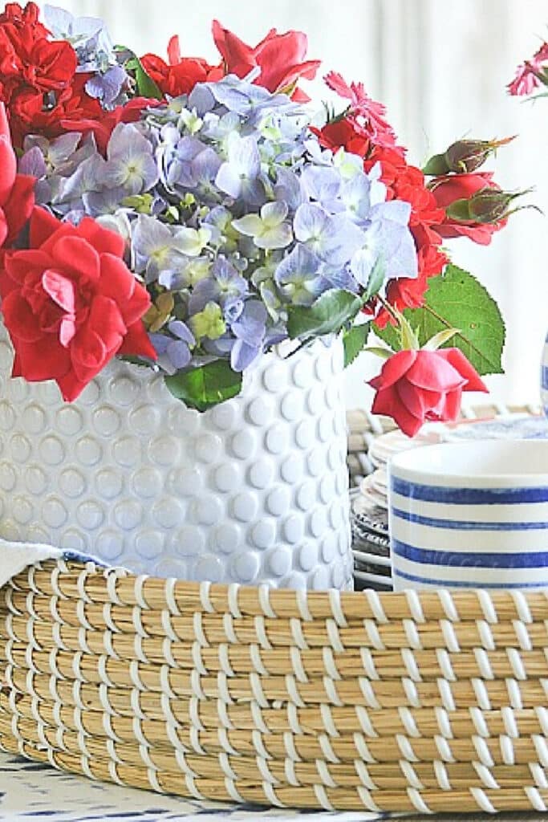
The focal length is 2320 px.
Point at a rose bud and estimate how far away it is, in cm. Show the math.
Position in the image: (472, 205)
Opposite edges: (435, 197), (511, 213)
Span in the image = √((511 - 435)² + (213 - 197)²) = 78 px
Physical span ≈ 3.3 cm
Depth = focal length × physical span / span in the image = 2320 × 3.3 / 78 = 98.2 cm
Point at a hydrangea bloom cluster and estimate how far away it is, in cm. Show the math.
Position in the image: (227, 217)
Opposite edges: (23, 158), (414, 270)
Span in the image = √((414 - 23)² + (270 - 158)²) = 407 px
Physical span ≈ 15.7 cm
Depth = focal length × physical span / span in the image = 2320 × 15.7 / 407 = 89.5 cm
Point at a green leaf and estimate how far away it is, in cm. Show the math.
Position in the image: (460, 315)
Opposite edges: (407, 308), (503, 341)
Span in the image = √((503 - 407)² + (341 - 308)²) = 102 px
Physical span ≈ 4.6 cm
Depth = focal length × physical span / span in the image = 2320 × 4.6 / 102 = 104.6 cm
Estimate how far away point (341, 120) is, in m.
0.965
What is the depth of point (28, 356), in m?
0.866
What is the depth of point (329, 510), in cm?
95.8
